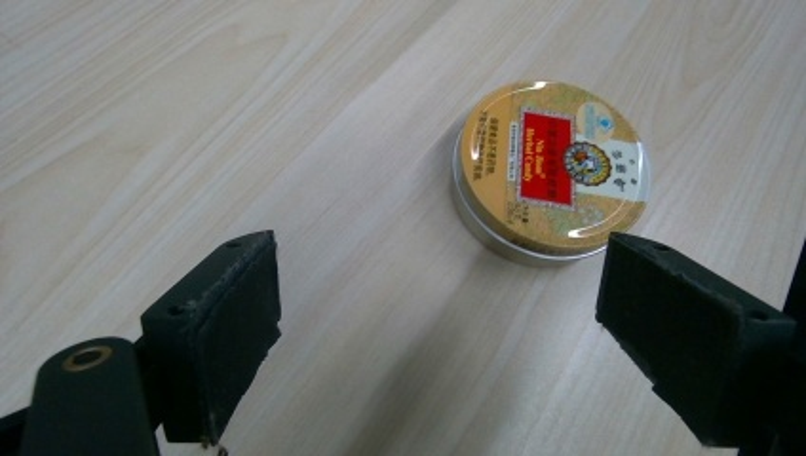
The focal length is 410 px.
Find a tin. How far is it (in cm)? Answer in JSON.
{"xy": [550, 170], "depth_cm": 14.6}
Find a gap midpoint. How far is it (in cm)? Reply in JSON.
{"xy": [466, 337], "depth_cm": 14.6}
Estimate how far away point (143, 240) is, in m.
0.15
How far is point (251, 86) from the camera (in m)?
0.18
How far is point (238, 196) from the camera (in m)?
0.16
